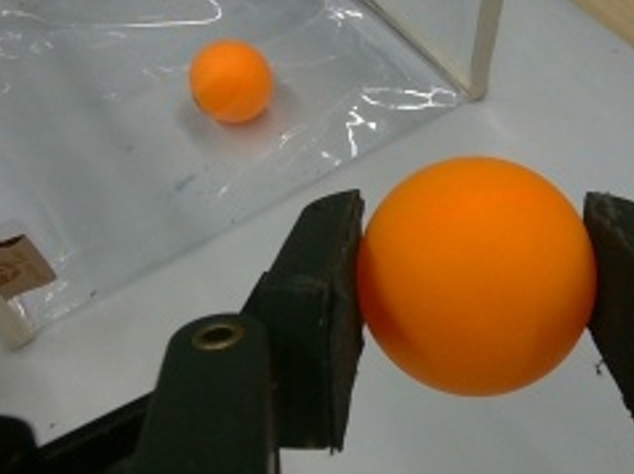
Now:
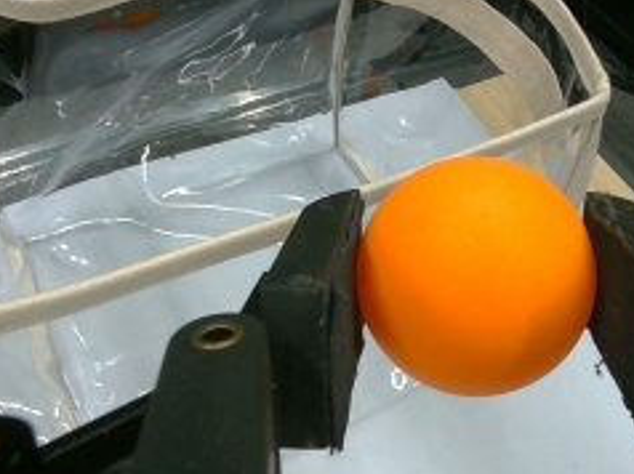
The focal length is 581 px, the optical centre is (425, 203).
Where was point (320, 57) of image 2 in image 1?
out of view
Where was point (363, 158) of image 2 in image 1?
out of view
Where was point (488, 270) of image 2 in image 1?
moved
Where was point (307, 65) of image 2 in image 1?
out of view
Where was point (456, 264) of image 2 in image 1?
moved
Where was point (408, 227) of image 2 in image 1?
moved
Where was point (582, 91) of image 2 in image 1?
out of view
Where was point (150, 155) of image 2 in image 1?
out of view
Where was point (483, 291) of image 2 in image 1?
moved
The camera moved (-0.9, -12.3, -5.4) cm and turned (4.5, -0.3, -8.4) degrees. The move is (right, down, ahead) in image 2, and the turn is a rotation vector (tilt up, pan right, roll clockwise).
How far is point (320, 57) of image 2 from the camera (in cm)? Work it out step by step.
Same point in image 1: out of view, so can't triangulate
Estimated depth ≈ 38.1 cm
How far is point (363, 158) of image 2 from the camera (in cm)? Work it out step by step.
Same point in image 1: out of view, so can't triangulate
Estimated depth ≈ 45.8 cm
